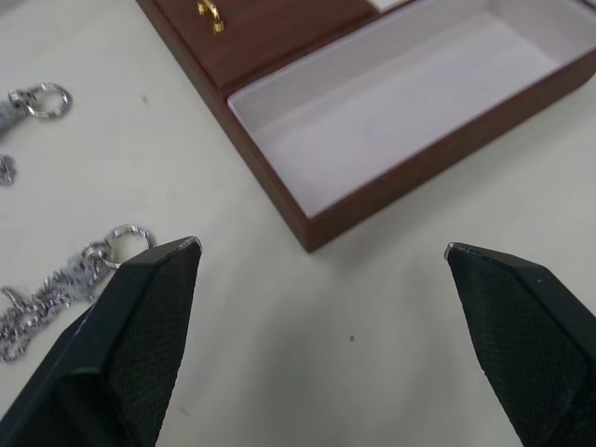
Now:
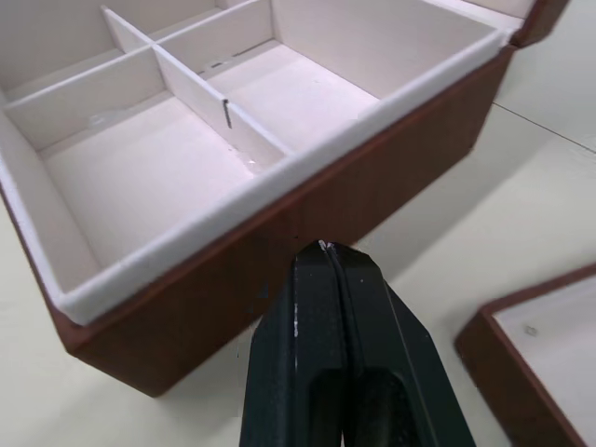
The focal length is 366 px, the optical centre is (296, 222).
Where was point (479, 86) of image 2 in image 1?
out of view
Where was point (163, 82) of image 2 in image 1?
out of view
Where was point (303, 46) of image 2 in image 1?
out of view
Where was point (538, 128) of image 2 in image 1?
out of view
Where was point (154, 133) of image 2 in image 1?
out of view
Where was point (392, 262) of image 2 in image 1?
out of view
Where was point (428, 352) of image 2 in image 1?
on the gripper
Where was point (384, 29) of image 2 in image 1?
out of view
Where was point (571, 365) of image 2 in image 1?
out of view
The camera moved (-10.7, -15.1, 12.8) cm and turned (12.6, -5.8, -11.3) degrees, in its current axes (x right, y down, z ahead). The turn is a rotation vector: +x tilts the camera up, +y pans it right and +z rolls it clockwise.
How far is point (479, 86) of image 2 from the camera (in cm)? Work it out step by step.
In image 1: out of view, so can't triangulate
Depth ≈ 13.1 cm
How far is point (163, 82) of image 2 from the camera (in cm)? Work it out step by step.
In image 1: out of view, so can't triangulate
Depth ≈ 20.1 cm
